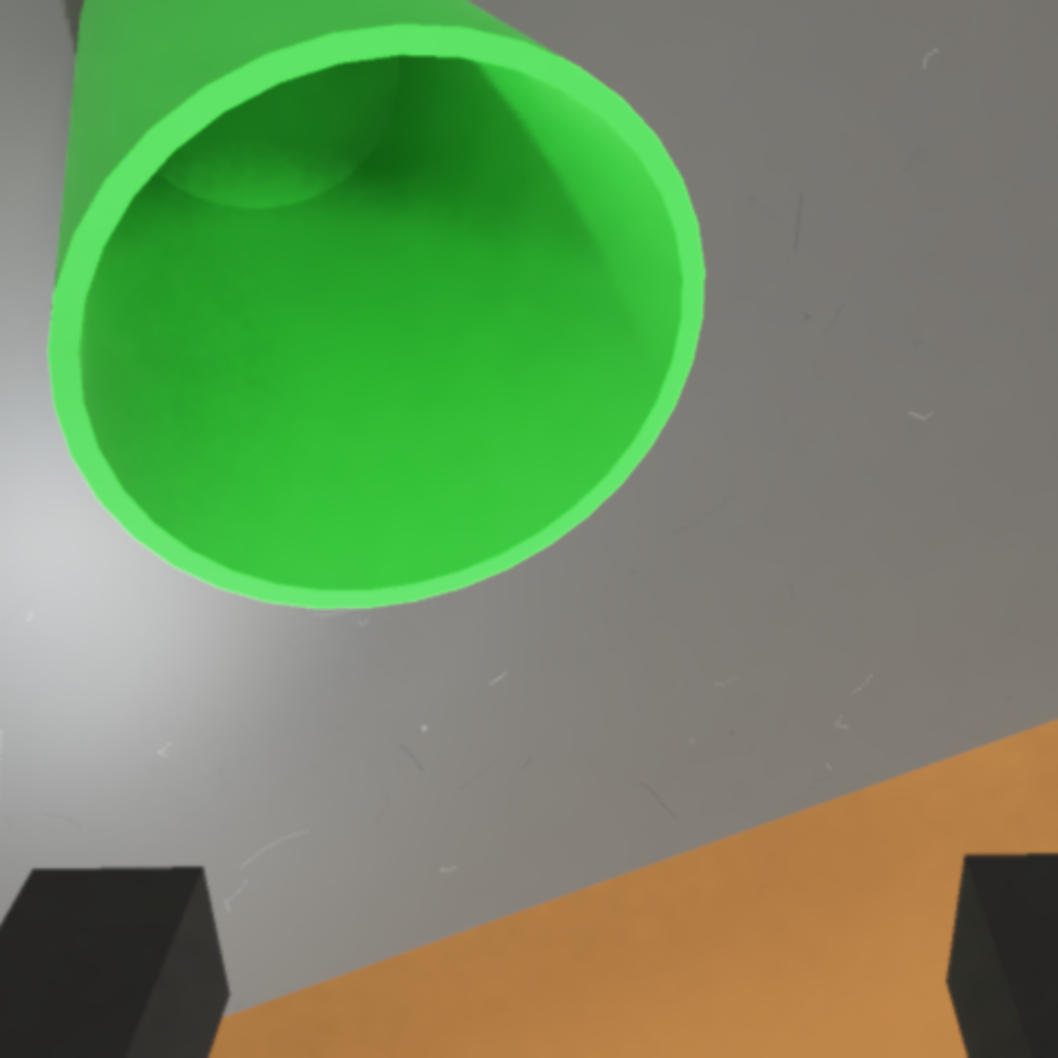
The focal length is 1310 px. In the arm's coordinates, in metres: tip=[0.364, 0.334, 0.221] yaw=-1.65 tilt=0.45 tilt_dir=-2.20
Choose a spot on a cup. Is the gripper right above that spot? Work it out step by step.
Cup: pixel (358, 292)
Spot straight below the gripper: (224, 119)
Error right in the image ≈ 0.013 m
Error up in the image ≈ -0.021 m
Image right, in the arm's axes = (cos(yaw), sin(yaw)) = (cos(-1.65), sin(-1.65)) = (-0.079, -0.997)
Image up, in the arm's axes = (-sin(yaw), cos(yaw)) = (0.997, -0.079)
Move = error right * image right + error up * image up = 0.013 * (-0.079, -0.997) + (-0.021) * (0.997, -0.079) = (-0.022, -0.011) m
New position = tip + move = (0.364, 0.334) + (-0.022, -0.011) = (0.342, 0.323) m
Distance to move = sqrt((-0.022)^2 + (-0.011)^2) = 0.025 m
Lined up (within 0.02 m)? 0.025 >= 0.02, so no
